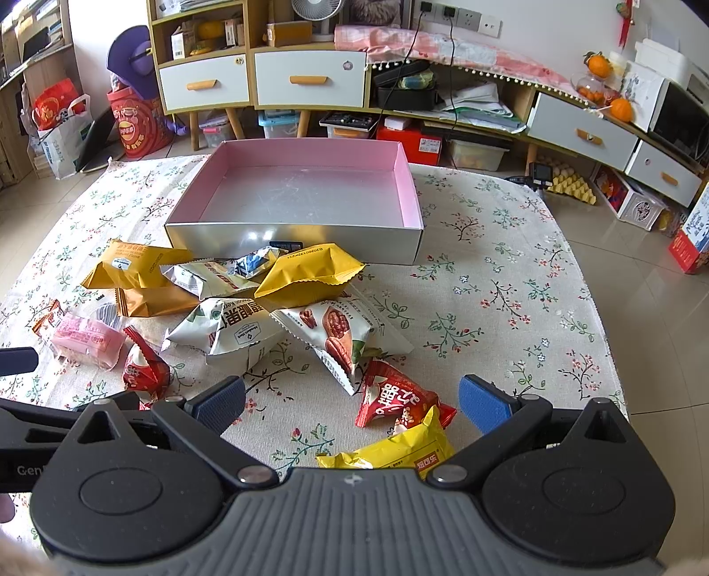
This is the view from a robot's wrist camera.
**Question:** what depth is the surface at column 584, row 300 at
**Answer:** 31 cm

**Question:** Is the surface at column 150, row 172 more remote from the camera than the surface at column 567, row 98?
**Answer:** no

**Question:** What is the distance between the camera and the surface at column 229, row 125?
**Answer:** 107 cm

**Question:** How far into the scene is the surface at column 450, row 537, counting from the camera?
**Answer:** 4 cm

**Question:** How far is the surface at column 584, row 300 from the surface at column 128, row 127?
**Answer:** 161 cm

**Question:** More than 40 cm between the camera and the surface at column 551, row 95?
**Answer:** yes

